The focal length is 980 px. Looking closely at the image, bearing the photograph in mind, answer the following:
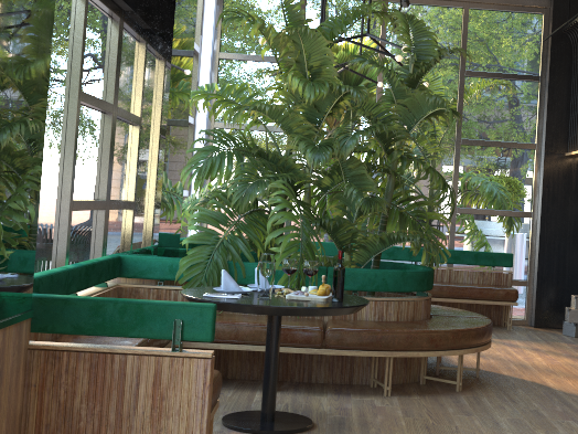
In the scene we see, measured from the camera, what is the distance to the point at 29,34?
4.06 meters

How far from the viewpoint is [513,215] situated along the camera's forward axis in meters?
11.4

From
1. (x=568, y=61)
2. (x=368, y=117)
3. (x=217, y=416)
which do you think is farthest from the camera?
(x=568, y=61)

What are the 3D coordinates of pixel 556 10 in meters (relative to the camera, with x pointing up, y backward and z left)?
(2.42, -11.15, -3.13)

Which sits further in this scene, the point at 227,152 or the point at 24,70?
the point at 227,152

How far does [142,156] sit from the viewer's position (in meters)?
7.35

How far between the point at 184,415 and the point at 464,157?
7.70m

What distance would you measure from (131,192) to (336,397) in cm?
213

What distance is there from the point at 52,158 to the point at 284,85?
2.03 meters

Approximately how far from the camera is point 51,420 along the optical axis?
4.38 metres

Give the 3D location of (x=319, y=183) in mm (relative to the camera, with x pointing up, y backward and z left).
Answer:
(267, -7875, -246)

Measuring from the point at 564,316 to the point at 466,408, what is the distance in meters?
5.08

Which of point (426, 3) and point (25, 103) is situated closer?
point (25, 103)

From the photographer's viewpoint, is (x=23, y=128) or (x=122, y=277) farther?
(x=122, y=277)

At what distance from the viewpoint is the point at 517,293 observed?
10.8m

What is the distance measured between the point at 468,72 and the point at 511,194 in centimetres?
154

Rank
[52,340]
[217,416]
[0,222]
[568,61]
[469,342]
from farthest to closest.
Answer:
1. [568,61]
2. [469,342]
3. [217,416]
4. [52,340]
5. [0,222]

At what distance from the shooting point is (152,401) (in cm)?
436

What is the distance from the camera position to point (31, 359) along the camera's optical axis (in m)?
4.38

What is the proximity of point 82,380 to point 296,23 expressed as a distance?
449cm

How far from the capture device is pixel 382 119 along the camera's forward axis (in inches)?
318

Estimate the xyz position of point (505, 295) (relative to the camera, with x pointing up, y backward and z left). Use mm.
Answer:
(-878, -10800, -2419)

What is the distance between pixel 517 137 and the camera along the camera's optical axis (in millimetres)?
11432
